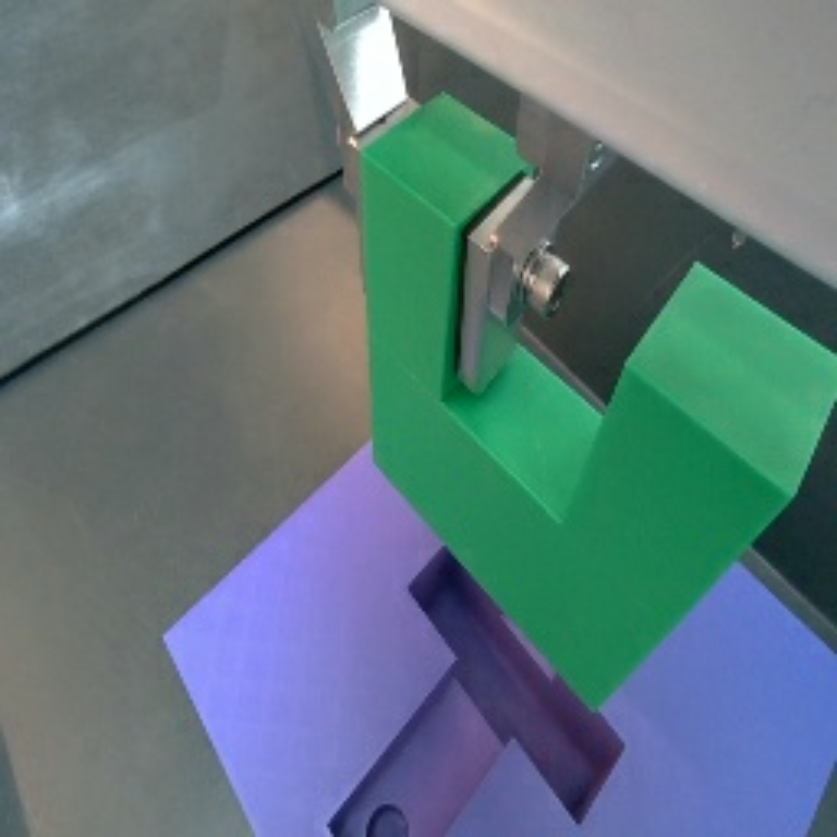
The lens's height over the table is 29.0cm.
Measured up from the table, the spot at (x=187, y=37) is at 9.1cm.
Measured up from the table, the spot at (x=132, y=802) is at 0.0cm.
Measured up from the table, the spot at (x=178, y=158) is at 4.7cm.
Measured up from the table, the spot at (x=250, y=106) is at 5.2cm.
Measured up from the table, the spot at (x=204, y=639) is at 5.4cm.
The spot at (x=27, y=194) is 6.1cm above the table.
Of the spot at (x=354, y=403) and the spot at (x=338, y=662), the spot at (x=354, y=403) is lower.
